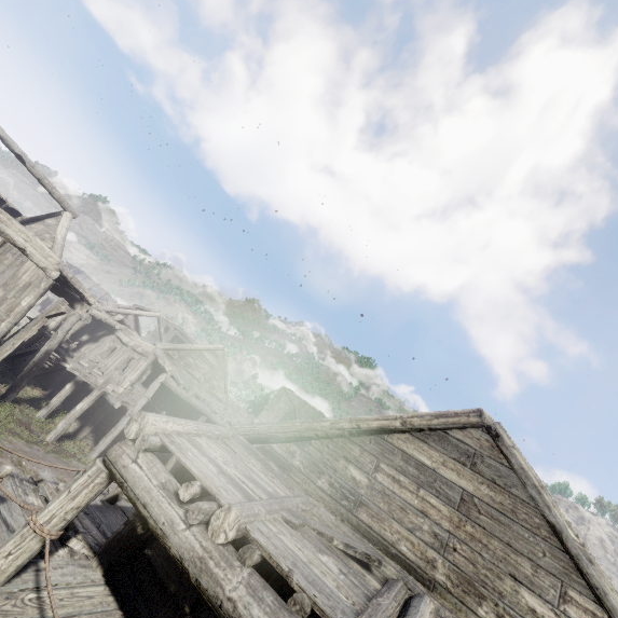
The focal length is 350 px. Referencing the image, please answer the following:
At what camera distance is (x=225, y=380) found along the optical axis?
25926mm

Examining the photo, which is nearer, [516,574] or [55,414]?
[516,574]

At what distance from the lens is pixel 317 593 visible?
3.82 m

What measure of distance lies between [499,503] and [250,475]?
4131 mm

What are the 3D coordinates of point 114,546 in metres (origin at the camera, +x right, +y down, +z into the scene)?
(-3.48, 4.26, 6.24)

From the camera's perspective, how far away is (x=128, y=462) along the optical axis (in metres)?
5.12

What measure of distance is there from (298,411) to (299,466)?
3190cm

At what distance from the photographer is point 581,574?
487cm

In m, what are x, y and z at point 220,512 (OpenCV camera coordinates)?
(-1.12, 2.60, 4.42)

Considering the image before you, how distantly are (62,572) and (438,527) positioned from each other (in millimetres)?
6080

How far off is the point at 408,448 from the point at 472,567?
191 centimetres

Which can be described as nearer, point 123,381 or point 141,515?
point 141,515

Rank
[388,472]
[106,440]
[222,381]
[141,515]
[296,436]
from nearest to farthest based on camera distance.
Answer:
[141,515]
[388,472]
[296,436]
[106,440]
[222,381]

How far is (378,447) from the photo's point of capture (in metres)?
6.70

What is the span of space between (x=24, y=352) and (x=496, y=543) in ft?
83.3

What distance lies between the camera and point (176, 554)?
4.24 m

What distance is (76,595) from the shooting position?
5.38 metres

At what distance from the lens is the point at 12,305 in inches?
569

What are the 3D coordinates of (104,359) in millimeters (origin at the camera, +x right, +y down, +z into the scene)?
(-12782, 3192, 21624)

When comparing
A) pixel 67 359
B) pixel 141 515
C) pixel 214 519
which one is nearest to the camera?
pixel 214 519

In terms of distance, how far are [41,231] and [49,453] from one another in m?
11.3

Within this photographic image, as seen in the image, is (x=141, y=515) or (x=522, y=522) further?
(x=522, y=522)

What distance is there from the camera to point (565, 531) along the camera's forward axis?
16.9ft
